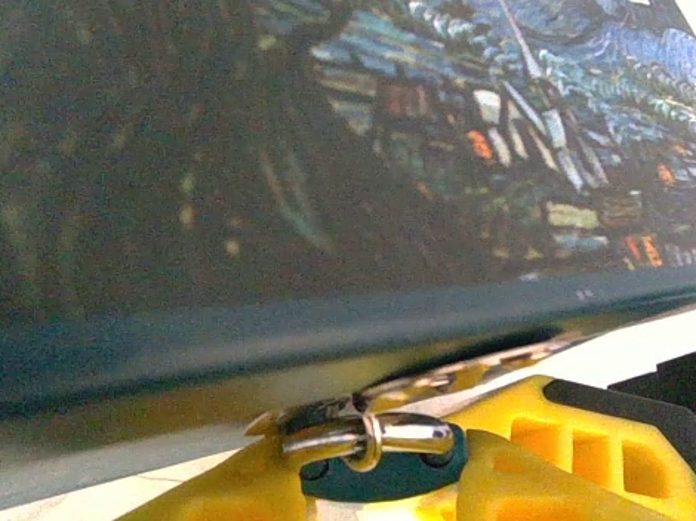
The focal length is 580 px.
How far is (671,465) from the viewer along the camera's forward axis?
0.374ft

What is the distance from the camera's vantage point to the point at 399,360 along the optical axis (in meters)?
0.061

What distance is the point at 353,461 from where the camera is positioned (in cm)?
7.9

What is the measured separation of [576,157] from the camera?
0.074m

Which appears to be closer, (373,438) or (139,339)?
(139,339)

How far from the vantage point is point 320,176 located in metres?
0.055

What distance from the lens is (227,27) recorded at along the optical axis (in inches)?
2.05

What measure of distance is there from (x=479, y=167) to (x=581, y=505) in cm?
4.3

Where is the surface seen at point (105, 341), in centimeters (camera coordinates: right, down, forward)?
(-1.7, 0.6, 4.2)

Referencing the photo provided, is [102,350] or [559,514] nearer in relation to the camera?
[102,350]

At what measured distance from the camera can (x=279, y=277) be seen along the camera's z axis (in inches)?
1.96

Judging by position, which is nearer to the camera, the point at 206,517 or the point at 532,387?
the point at 206,517

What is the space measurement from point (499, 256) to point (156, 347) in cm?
3.6

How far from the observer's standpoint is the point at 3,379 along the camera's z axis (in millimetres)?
39

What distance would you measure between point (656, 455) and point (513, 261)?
80 millimetres

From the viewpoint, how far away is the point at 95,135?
0.045 meters

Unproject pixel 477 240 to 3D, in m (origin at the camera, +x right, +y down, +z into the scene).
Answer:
(0.014, -0.002, 0.061)

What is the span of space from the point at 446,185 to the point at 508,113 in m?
0.016

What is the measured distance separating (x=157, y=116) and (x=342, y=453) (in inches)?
2.00

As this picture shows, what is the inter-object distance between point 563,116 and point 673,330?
12.40 inches

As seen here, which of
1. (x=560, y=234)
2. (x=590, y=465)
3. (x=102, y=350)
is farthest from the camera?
(x=590, y=465)

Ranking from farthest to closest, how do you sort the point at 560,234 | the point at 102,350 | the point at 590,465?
the point at 590,465 > the point at 560,234 > the point at 102,350

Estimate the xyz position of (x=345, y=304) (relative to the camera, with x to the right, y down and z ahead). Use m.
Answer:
(0.000, 0.004, 0.052)
